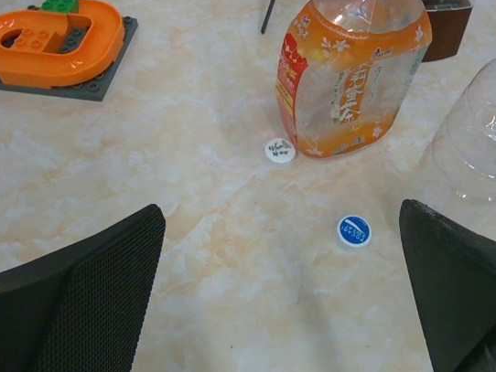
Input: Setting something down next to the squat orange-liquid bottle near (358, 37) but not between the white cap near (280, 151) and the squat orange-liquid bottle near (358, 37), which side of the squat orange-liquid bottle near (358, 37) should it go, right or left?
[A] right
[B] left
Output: A
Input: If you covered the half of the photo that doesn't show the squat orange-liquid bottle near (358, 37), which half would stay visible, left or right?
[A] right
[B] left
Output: A
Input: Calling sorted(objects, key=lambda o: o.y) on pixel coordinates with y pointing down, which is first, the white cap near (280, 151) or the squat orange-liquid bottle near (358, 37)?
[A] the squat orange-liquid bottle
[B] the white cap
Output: A
